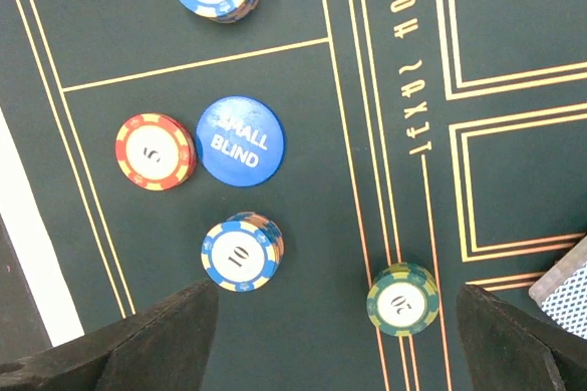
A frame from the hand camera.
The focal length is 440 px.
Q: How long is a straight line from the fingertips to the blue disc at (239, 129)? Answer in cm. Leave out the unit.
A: 12.7
